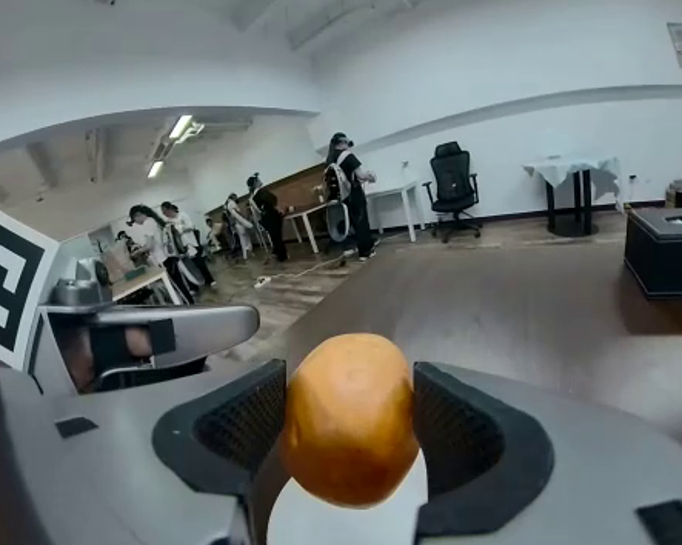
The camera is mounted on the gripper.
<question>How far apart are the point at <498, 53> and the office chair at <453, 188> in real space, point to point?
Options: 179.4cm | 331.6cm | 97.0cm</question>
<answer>179.4cm</answer>
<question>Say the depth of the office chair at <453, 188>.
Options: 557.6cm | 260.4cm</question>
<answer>260.4cm</answer>
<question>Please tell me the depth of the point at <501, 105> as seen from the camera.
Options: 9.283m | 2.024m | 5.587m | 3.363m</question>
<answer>2.024m</answer>
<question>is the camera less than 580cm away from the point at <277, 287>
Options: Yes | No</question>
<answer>Yes</answer>
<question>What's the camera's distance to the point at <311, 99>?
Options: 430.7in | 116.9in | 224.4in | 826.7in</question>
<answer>116.9in</answer>
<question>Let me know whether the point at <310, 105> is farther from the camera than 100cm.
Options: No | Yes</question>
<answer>Yes</answer>
